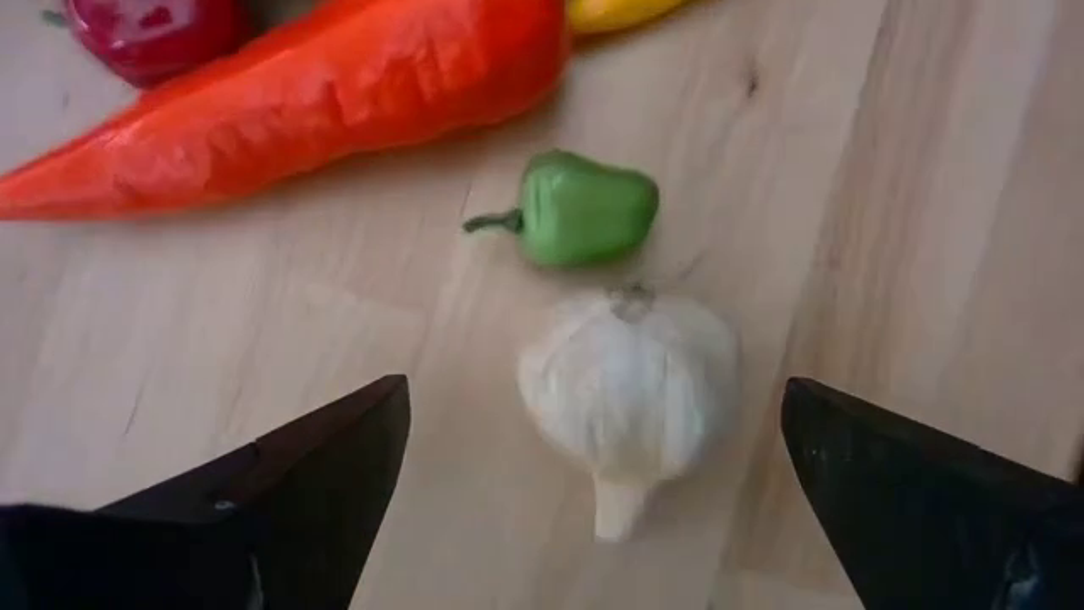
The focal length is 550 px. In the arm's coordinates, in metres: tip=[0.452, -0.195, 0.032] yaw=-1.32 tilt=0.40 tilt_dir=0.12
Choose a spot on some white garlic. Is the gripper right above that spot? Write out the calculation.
White garlic: pixel (627, 382)
Spot straight below the gripper: (597, 406)
Error right in the picture ≈ 0.005 m
Error up in the picture ≈ 0.005 m
Picture right, in the arm's axes = (cos(yaw), sin(yaw)) = (cos(-1.32), sin(-1.32)) = (0.248, -0.969)
Picture up, in the arm's axes = (-sin(yaw), cos(yaw)) = (0.969, 0.248)
Move = error right · picture right + error up · picture up = 0.005 · (0.248, -0.969) + 0.005 · (0.969, 0.248) = (0.006, -0.004) m
Goal = tip + move = (0.452, -0.195) + (0.006, -0.004) = (0.458, -0.199) m
Length of the move = √(0.006² + (-0.004)²) = 0.007 m
Lined up (within 0.02 m)? 0.007 < 0.02, so yes
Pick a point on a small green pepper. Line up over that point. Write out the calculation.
Small green pepper: pixel (583, 207)
Spot straight below the gripper: (597, 406)
Error right in the picture ≈ -0.002 m
Error up in the picture ≈ 0.042 m
Picture right, in the arm's axes = (cos(yaw), sin(yaw)) = (cos(-1.32), sin(-1.32)) = (0.248, -0.969)
Picture up, in the arm's axes = (-sin(yaw), cos(yaw)) = (0.969, 0.248)
Move = error right · picture right + error up · picture up = -0.002 · (0.248, -0.969) + 0.042 · (0.969, 0.248) = (0.040, 0.012) m
Goal = tip + move = (0.452, -0.195) + (0.040, 0.012) = (0.492, -0.183) m
Length of the move = √(0.040² + 0.012²) = 0.042 m
Lined up before the move (within 0.02 m)? 0.042 ≥ 0.02, so no
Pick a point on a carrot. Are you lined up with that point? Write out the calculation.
Carrot: pixel (322, 94)
Spot straight below the gripper: (597, 406)
Error right in the picture ≈ -0.057 m
Error up in the picture ≈ 0.064 m
Picture right, in the arm's axes = (cos(yaw), sin(yaw)) = (cos(-1.32), sin(-1.32)) = (0.248, -0.969)
Picture up, in the arm's axes = (-sin(yaw), cos(yaw)) = (0.969, 0.248)
Move = error right · picture right + error up · picture up = -0.057 · (0.248, -0.969) + 0.064 · (0.969, 0.248) = (0.048, 0.071) m
Goal = tip + move = (0.452, -0.195) + (0.048, 0.071) = (0.500, -0.124) m
Length of the move = √(0.048² + 0.071²) = 0.086 m
Lined up (within 0.02 m)? 0.086 ≥ 0.02, so no
